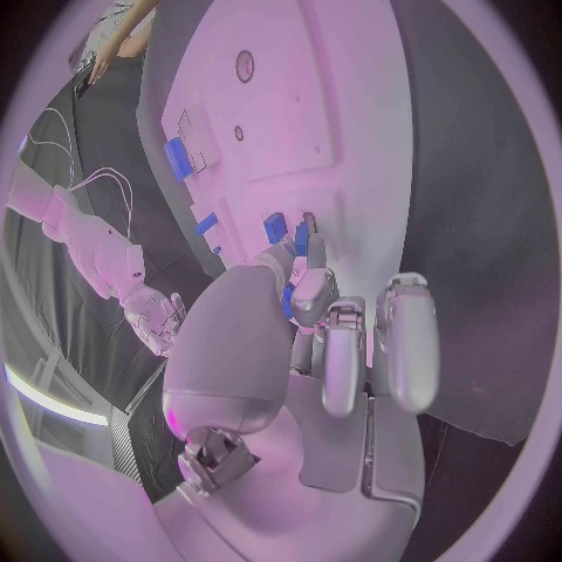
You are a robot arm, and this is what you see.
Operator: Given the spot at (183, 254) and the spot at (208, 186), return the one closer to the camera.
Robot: The spot at (208, 186)
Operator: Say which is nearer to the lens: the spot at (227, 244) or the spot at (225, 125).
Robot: The spot at (225, 125)
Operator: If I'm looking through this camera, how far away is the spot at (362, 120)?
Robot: Roughly 6.8 cm
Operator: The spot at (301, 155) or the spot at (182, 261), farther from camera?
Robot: The spot at (182, 261)
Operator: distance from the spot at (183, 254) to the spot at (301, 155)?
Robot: Roughly 125.0 cm
